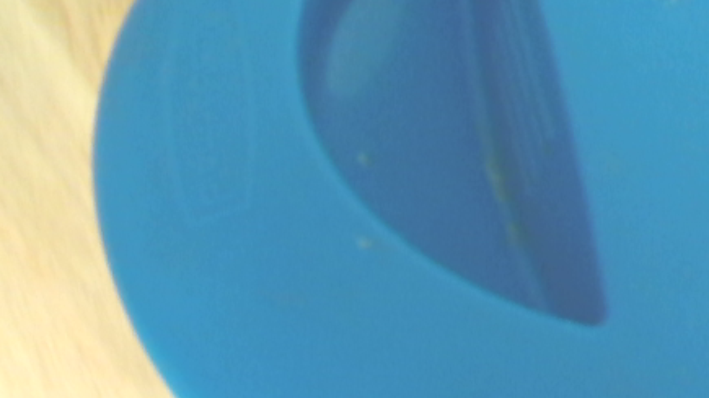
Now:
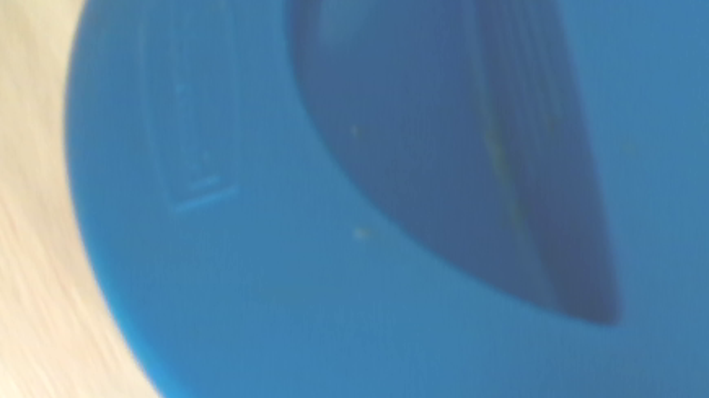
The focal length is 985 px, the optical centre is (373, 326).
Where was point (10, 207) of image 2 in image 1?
out of view
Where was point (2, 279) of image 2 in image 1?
out of view
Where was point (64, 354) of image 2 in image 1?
out of view
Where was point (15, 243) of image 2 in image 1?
out of view
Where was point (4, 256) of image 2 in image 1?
out of view
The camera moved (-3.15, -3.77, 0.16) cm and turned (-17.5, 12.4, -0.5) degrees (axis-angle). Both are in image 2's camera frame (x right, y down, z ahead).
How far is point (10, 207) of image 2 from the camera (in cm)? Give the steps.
Match in image 1: out of view, so can't triangulate
Depth by eye ≈ 33.9 cm
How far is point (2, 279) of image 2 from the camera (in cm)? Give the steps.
Match in image 1: out of view, so can't triangulate
Depth by eye ≈ 34.6 cm
